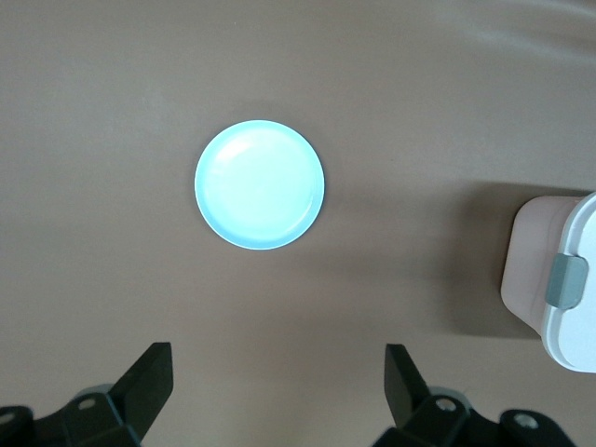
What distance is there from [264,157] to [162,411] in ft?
1.456

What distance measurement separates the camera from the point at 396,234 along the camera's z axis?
56.5 cm

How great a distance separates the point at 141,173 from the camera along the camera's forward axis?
52.1 cm

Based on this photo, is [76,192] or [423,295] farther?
[423,295]

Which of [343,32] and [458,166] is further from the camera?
[458,166]

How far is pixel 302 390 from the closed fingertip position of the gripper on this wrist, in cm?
48.3

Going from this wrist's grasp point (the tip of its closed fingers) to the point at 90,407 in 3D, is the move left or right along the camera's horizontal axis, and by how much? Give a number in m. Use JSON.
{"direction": "left", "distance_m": 0.050}

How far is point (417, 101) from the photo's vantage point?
1.744ft

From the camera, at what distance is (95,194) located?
52.1 centimetres

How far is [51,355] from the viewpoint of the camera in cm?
55.8

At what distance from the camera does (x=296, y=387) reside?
59.8 cm

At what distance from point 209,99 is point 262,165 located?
0.387ft

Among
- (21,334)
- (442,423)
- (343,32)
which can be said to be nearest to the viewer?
(442,423)

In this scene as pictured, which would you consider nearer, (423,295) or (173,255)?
(173,255)

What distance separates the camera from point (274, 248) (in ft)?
1.819

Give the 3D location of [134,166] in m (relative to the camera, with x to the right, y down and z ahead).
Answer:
(-0.240, -0.088, 0.518)

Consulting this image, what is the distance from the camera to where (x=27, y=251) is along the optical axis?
0.528m

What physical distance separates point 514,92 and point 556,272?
27.9cm

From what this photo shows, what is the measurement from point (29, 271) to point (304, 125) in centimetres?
46.2

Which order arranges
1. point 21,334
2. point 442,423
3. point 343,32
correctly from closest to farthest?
point 442,423 < point 343,32 < point 21,334

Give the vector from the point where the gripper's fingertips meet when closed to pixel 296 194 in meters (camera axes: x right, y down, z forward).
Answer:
(0.004, -0.112, 0.373)

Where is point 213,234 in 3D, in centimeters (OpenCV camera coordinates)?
(-13.1, 1.0, 54.4)

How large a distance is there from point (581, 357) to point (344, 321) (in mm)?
312

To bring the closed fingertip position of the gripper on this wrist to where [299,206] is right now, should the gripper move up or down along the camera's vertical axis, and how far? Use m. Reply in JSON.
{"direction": "up", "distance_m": 0.094}

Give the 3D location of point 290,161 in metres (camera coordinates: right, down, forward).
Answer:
(-0.016, -0.096, 0.527)

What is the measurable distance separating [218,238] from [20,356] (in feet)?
1.177

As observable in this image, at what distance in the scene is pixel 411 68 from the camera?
523mm
